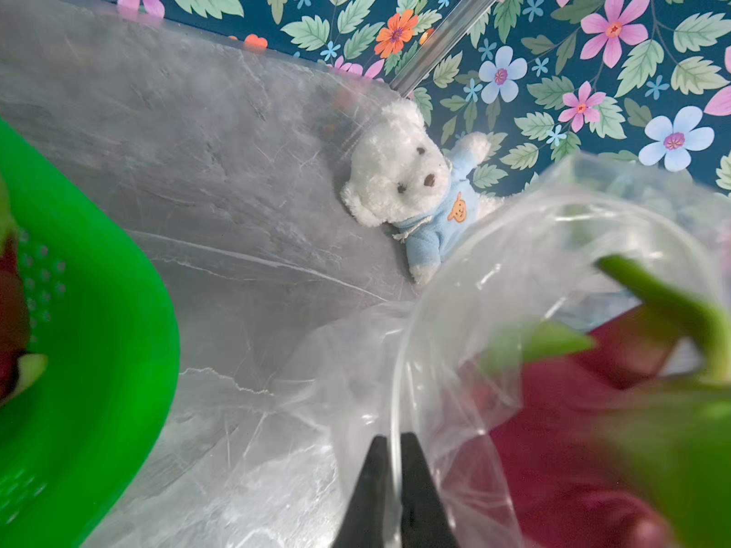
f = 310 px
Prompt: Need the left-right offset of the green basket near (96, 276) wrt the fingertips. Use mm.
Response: Left 119 mm.

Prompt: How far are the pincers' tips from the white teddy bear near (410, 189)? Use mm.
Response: 301 mm.

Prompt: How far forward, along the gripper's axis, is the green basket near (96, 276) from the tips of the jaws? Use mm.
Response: 44 mm.

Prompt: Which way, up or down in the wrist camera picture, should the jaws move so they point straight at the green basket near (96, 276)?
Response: Up.

